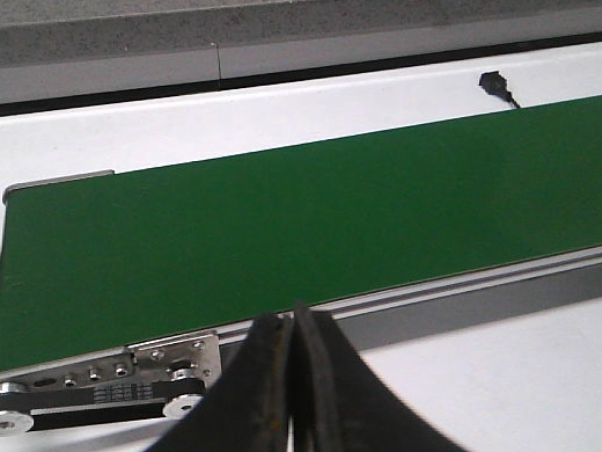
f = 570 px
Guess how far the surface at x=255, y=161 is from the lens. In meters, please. 0.445
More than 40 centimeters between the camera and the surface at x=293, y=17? Yes
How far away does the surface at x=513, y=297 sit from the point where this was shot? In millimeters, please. 415
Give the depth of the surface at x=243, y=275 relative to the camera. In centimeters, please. 37.2
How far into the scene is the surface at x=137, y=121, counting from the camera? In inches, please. 22.9
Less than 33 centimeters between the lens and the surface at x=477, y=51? No
